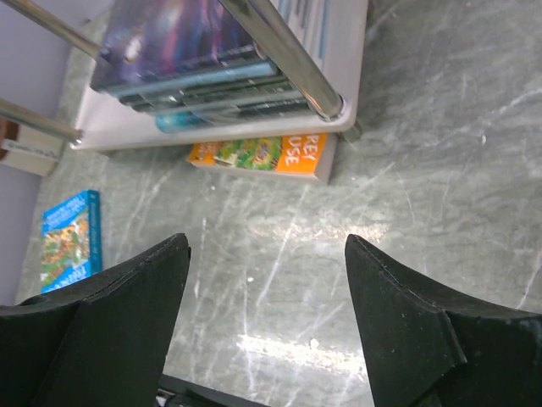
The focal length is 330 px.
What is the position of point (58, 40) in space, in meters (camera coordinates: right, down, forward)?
(-0.547, -0.403, 0.821)

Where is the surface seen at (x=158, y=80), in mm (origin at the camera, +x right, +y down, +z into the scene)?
(-109, -112, 304)

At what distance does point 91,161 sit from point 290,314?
20.37 inches

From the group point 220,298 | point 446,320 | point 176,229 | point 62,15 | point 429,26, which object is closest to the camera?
point 446,320

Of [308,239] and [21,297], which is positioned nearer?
[308,239]

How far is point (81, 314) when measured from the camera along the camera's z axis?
69mm

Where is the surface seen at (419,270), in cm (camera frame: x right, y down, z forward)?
(13.6, 6.5, 31.6)

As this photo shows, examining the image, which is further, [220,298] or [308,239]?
[220,298]

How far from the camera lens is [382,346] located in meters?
0.097

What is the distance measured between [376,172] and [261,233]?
0.512 feet

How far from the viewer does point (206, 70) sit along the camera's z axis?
10.82 inches

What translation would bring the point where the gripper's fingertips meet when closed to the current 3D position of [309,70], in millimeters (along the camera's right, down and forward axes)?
(31, -122, 114)

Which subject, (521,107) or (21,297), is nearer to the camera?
(521,107)

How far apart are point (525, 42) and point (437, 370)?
0.370 metres

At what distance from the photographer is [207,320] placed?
42.8 centimetres

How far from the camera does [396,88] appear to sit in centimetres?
36.7

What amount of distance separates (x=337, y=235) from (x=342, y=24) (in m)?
0.222

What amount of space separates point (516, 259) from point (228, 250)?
1.017 feet

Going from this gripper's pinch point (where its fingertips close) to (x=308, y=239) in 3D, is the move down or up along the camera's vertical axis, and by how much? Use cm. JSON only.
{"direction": "down", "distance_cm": 2.5}

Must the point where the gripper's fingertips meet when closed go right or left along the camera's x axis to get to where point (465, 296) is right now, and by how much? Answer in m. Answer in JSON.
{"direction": "right", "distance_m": 0.052}

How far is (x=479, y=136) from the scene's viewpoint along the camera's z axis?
1.032ft

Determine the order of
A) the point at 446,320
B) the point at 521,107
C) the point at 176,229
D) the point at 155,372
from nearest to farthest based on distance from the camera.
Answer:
the point at 446,320 < the point at 155,372 < the point at 521,107 < the point at 176,229

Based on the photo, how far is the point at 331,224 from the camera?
37.1 cm

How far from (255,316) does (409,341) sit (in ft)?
1.111

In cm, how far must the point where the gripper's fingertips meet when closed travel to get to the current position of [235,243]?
28.8

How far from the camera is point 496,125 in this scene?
12.17 inches

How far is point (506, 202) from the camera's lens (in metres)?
0.292
